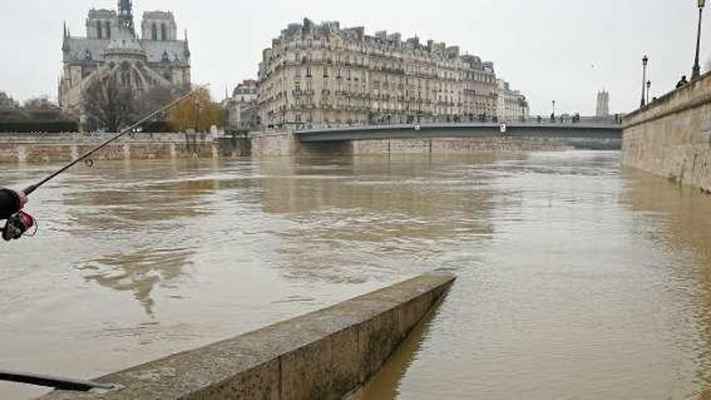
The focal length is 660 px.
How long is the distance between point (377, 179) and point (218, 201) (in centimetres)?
1521

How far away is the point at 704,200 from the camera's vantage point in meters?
22.5

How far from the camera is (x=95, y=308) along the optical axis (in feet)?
28.8

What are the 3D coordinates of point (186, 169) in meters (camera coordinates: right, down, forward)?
(-14.23, -2.58, 55.53)

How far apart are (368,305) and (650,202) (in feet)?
62.7

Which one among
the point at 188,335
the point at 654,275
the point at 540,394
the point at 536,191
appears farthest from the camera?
the point at 536,191

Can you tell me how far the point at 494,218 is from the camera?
60.9 ft

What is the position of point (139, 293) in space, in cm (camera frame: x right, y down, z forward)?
(-313, 136, 958)

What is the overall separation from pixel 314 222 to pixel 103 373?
11.7 m

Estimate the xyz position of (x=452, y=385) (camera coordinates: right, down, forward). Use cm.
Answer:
(89, 172, 611)

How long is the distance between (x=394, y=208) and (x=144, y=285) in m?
12.2

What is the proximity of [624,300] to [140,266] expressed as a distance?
7965mm

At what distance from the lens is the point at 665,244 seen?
14.1 m

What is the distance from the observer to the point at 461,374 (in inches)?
251

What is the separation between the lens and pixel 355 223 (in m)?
17.6

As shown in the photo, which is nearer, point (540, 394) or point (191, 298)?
point (540, 394)

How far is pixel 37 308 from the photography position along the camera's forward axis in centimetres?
883

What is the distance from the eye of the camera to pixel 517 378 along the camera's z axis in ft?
20.6

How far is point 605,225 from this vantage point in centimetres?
1731

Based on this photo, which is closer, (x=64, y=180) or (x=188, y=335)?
(x=188, y=335)

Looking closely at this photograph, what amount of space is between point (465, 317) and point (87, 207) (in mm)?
18192

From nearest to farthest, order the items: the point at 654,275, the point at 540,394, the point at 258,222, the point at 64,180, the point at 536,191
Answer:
the point at 540,394 < the point at 654,275 < the point at 258,222 < the point at 536,191 < the point at 64,180

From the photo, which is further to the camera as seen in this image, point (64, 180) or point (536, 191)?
point (64, 180)
